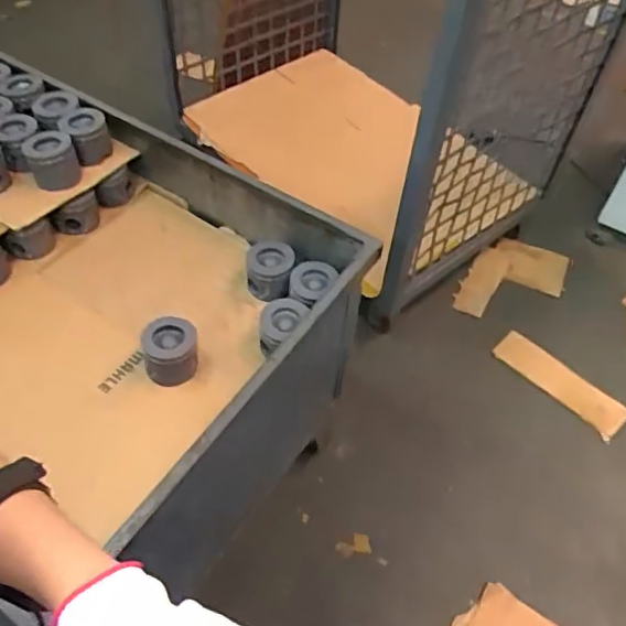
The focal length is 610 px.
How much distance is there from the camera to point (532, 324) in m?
1.896

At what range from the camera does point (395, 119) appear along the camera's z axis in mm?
2163

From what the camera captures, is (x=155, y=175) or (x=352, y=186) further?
(x=352, y=186)

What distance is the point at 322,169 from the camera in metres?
2.161

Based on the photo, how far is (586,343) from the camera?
6.006 ft

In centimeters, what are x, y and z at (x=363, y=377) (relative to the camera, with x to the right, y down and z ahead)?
(13.9, 17.8, 169.7)

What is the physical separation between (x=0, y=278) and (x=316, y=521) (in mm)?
883

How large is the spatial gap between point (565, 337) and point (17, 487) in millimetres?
1736

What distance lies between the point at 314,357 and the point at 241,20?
1.489 meters

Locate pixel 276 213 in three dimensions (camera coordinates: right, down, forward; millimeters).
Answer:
(-69, -186, 1140)

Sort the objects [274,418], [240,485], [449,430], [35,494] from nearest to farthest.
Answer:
[35,494] < [274,418] < [240,485] < [449,430]

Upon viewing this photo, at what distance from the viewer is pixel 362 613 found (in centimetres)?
134.8

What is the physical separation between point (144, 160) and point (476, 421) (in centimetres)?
107.3

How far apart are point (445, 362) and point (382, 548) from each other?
1.903 ft

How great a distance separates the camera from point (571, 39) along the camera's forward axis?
4.472 ft

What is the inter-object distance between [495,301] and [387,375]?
0.475m

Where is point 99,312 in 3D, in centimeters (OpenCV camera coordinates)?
(-39.5, -0.1, 113.5)

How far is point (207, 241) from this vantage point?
1.249m

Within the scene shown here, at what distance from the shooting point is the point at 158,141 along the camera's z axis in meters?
1.225

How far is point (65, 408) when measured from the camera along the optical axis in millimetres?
1011

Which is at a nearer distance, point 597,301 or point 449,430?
point 449,430

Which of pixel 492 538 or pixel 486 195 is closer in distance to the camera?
pixel 492 538

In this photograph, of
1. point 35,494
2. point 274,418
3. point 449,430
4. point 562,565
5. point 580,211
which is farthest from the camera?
point 580,211
